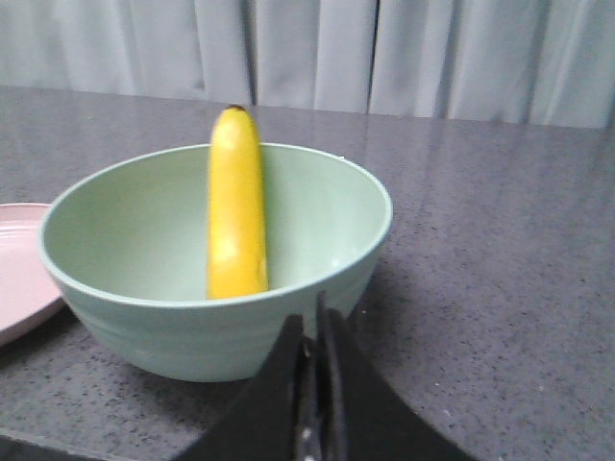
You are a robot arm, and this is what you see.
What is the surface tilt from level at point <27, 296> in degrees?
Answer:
4 degrees
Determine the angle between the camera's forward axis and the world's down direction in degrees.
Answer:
60 degrees
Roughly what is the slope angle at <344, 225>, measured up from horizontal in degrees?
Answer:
70 degrees
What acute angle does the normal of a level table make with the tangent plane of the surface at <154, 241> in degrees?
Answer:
35 degrees
